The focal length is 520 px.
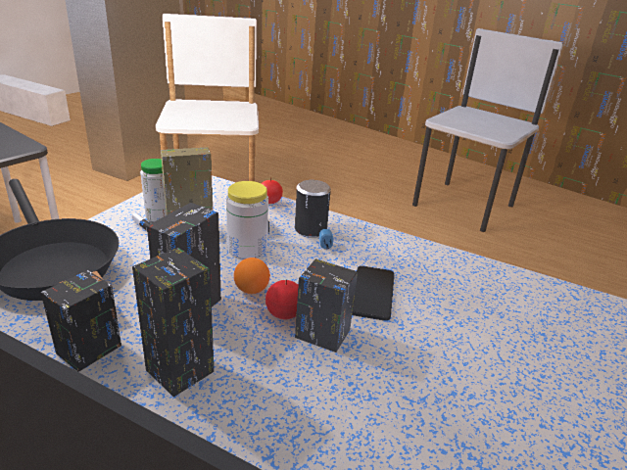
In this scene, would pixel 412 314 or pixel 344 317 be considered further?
pixel 412 314

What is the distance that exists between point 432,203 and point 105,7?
1848 millimetres

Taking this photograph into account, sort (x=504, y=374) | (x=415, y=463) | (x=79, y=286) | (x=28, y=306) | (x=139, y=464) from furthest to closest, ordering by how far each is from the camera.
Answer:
(x=28, y=306) → (x=504, y=374) → (x=79, y=286) → (x=415, y=463) → (x=139, y=464)

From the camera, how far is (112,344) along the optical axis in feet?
2.64

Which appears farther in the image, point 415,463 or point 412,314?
point 412,314

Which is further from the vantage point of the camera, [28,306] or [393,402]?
[28,306]

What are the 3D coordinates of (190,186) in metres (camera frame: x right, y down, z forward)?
(-0.254, -0.100, 1.073)

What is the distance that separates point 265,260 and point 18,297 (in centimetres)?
44.5

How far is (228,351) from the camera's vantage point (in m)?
0.83

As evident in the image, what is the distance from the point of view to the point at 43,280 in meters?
0.95

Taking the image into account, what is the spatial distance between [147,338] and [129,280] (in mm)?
270

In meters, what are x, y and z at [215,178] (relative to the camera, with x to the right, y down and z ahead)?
(-0.262, -0.150, 1.383)

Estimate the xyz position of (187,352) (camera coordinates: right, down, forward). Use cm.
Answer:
(-17.6, 16.5, 72.5)

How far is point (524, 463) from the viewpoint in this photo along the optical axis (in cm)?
68.5

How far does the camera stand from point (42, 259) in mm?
1004

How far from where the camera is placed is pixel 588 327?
941 millimetres

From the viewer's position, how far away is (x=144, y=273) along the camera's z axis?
2.206 ft

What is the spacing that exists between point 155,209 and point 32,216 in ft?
0.78

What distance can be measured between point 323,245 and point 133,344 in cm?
44.1

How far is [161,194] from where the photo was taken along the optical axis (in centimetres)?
112.5

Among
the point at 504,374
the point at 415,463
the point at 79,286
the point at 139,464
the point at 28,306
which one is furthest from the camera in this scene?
the point at 28,306

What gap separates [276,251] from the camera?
1094 millimetres

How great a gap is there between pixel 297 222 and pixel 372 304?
11.45 inches
